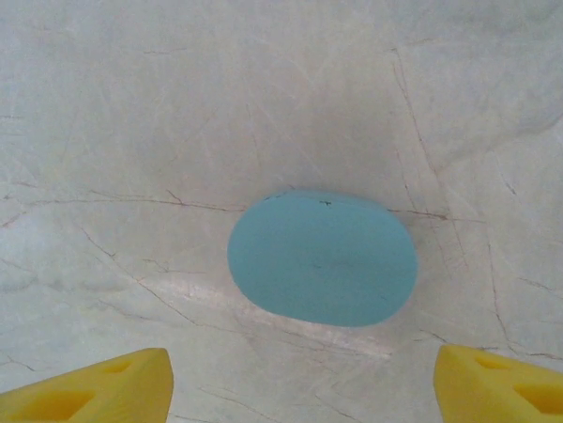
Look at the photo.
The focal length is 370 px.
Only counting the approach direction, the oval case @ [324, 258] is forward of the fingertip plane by 1.2 in.
